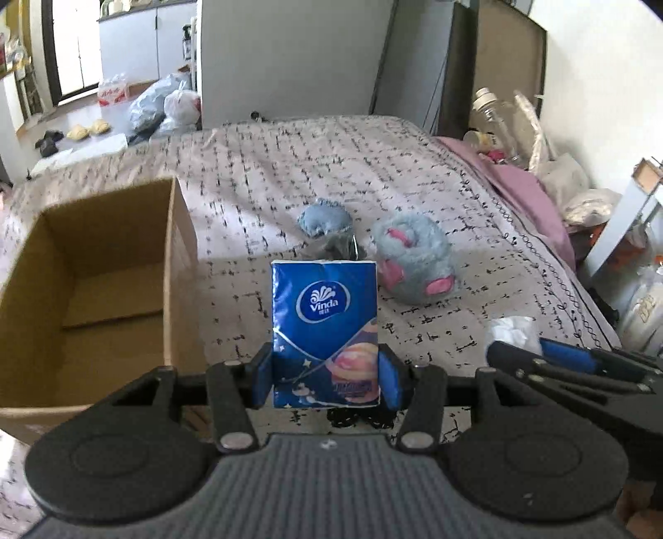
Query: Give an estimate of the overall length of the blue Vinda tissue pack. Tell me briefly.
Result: Around 6.8 cm, longest side.
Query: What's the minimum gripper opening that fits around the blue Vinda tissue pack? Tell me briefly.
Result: Something like 4.8 cm.
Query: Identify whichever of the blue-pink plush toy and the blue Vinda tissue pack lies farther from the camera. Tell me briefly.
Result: the blue-pink plush toy
